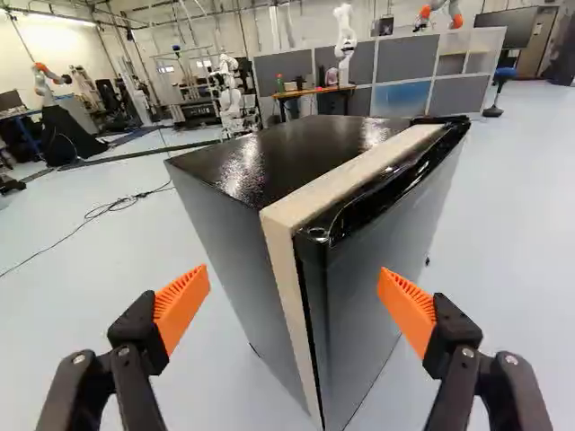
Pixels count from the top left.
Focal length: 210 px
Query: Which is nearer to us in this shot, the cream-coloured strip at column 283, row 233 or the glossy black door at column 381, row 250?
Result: cream-coloured strip
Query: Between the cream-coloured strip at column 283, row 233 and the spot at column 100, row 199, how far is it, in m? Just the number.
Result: 3.08
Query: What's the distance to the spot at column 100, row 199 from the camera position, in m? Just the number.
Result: 2.34
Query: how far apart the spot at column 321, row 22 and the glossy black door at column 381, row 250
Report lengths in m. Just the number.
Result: 8.48
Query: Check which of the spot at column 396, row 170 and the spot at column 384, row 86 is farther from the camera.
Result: spot at column 384, row 86
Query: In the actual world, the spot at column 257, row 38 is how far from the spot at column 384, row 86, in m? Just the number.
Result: 5.21
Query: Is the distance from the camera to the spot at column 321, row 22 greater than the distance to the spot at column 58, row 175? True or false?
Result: true
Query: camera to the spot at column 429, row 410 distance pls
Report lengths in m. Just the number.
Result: 0.66
